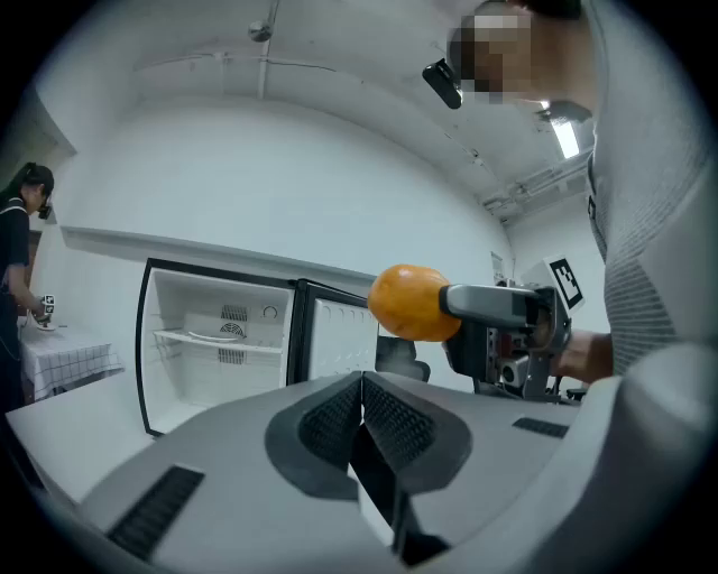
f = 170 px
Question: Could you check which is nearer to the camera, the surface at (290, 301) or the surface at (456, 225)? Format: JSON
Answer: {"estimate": "surface at (290, 301)"}

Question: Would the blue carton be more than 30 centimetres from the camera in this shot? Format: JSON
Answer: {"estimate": null}

